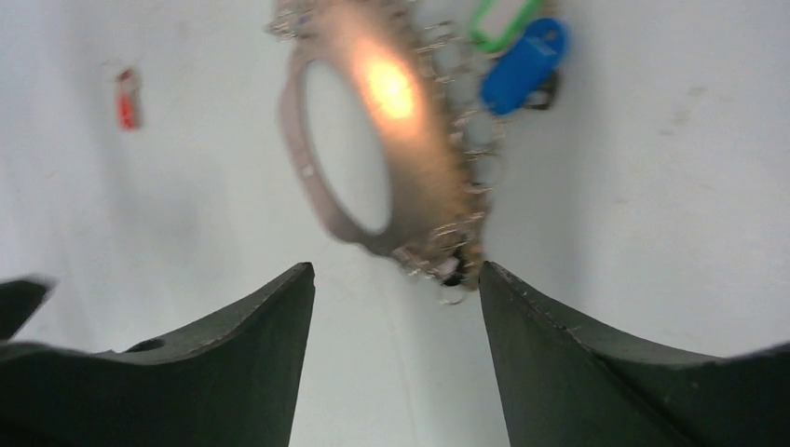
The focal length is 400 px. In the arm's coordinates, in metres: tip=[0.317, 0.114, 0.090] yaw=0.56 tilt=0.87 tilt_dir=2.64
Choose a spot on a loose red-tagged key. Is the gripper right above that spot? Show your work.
Loose red-tagged key: pixel (128, 98)
Going straight down, the gripper lands at: (469, 238)
Gap right in the picture: about -0.306 m
Gap up in the picture: about 0.095 m
Picture right, in the arm's axes = (cos(yaw), sin(yaw)) = (cos(0.56), sin(0.56)) = (0.847, 0.531)
Picture up, in the arm's axes = (-sin(yaw), cos(yaw)) = (-0.531, 0.847)
Move = gap right * picture right + gap up * picture up = -0.306 * (0.847, 0.531) + 0.095 * (-0.531, 0.847) = (-0.310, -0.082) m
New position = tip + move = (0.317, 0.114) + (-0.310, -0.082) = (0.007, 0.032) m
Distance to move = sqrt((-0.310)^2 + (-0.082)^2) = 0.321 m
Lined up (within 0.02 m)? 0.321 >= 0.02, so no
